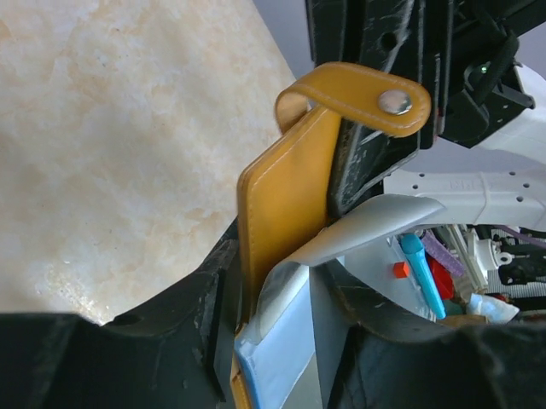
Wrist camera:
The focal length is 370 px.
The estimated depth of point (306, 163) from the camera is 13 cm.
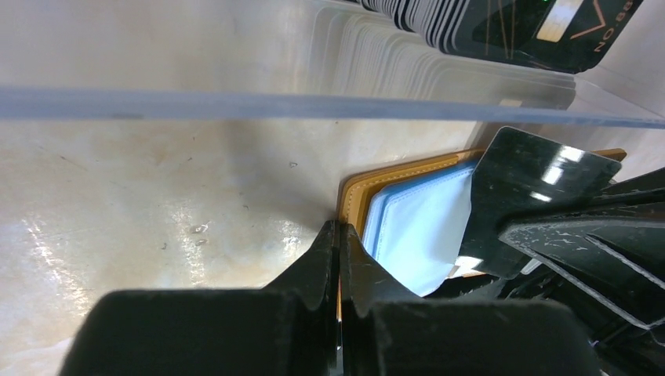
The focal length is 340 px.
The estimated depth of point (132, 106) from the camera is 8 cm.
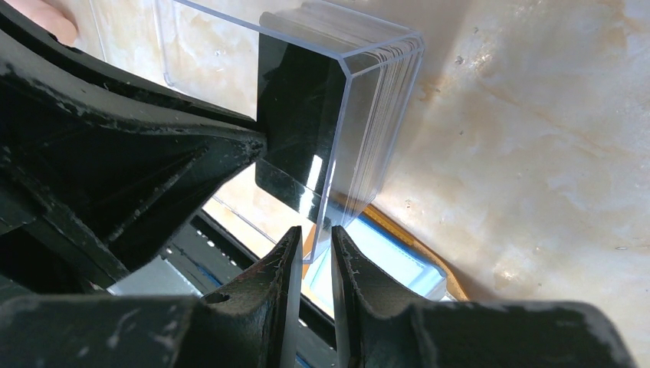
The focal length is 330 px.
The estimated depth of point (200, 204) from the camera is 14 cm.
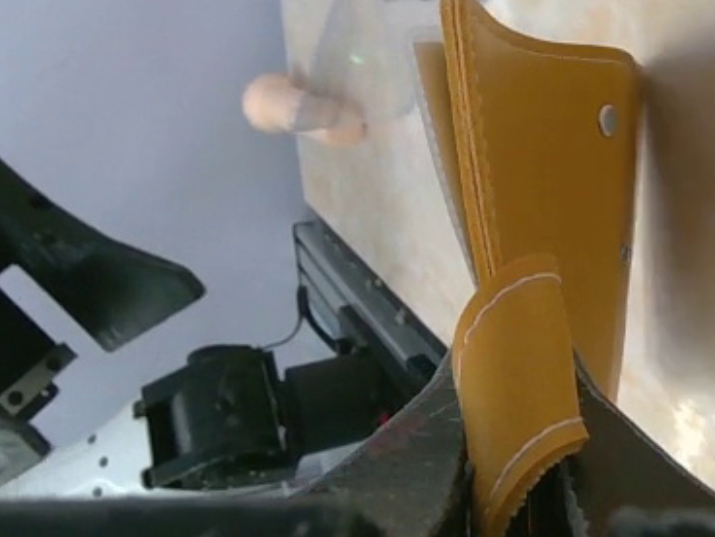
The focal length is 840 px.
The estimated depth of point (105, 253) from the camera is 34 cm.
